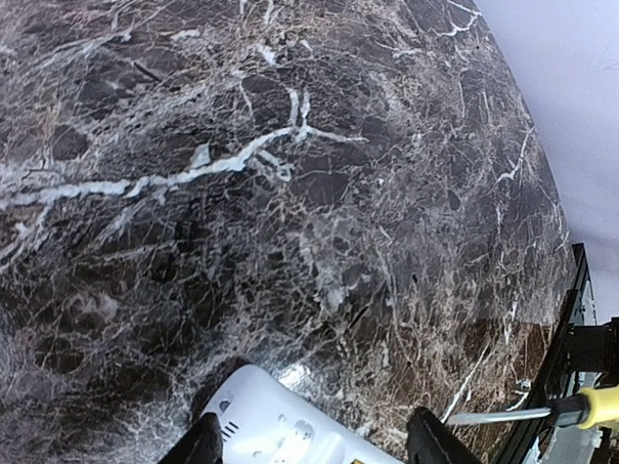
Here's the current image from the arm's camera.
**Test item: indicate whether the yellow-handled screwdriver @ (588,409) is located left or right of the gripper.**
right

